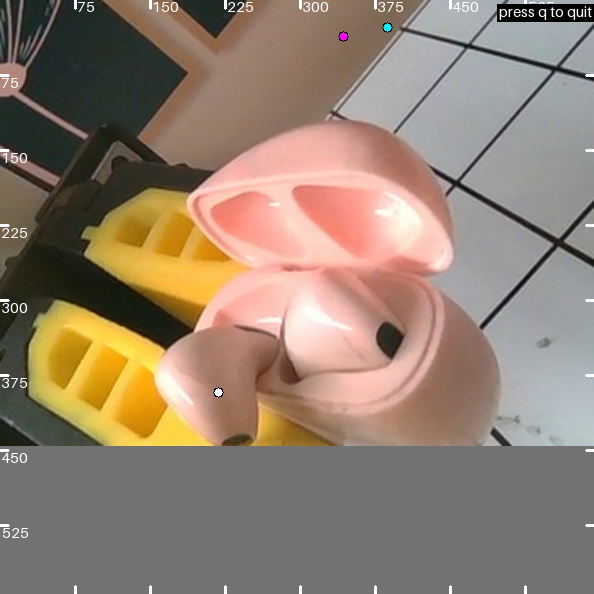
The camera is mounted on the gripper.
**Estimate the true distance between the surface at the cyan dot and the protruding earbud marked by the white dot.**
My estimate is 62.3 cm.

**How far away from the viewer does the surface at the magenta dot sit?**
Depth: 70.0 cm.

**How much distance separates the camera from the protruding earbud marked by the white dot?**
Estimated at 8.7 cm.

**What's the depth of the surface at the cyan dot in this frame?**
The surface at the cyan dot sits about 66.4 cm away.

